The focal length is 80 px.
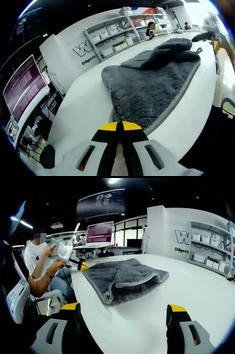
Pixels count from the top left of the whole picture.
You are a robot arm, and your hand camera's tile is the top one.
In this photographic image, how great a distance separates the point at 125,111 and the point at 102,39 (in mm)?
2334

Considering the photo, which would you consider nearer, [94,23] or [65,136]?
[65,136]

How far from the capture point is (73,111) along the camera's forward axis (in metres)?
0.252

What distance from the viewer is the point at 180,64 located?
6.40 inches

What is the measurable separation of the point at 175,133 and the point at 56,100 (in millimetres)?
2514

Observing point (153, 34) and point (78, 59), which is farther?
point (78, 59)

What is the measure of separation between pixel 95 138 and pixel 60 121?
283 millimetres

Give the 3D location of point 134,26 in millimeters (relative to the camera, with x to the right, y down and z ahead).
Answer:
(495, -2007, 1947)

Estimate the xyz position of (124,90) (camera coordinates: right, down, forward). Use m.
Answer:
(0.013, 0.007, 0.185)

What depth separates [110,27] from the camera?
2.295 meters

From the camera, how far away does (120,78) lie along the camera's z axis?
227 millimetres

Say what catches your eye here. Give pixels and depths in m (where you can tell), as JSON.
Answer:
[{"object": "white table", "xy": [82, 106], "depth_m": 0.245}, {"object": "paler bound hem", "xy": [176, 99], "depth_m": 0.107}, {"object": "grey towel", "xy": [154, 86]}]

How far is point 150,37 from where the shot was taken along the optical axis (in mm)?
1112

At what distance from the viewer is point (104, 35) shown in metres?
1.980

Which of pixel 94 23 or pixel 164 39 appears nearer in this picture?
pixel 164 39

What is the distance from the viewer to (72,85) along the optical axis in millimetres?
780

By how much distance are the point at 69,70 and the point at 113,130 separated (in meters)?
2.683

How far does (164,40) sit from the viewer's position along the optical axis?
0.602 m
